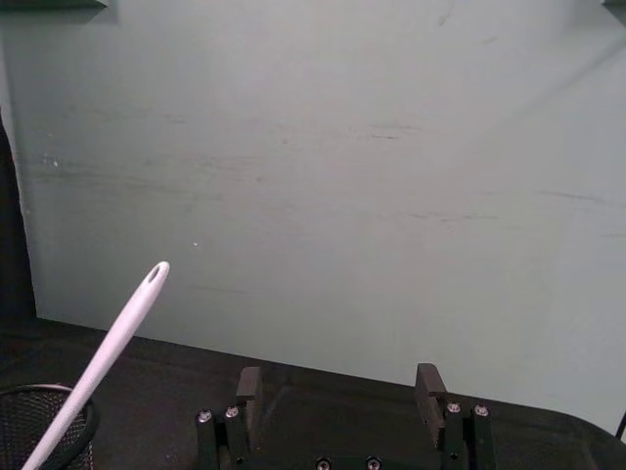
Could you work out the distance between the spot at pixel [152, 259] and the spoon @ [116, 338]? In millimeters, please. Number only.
646
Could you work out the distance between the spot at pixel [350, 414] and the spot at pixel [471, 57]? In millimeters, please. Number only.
560
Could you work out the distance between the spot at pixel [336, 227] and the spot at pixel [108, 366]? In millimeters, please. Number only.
538
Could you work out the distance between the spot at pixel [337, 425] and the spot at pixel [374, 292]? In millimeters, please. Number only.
397
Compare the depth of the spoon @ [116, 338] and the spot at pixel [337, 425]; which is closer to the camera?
spoon @ [116, 338]
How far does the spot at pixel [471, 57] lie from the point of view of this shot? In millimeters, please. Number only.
608
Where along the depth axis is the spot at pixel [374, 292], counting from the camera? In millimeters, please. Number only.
729
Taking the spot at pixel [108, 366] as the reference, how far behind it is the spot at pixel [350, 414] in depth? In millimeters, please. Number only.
152
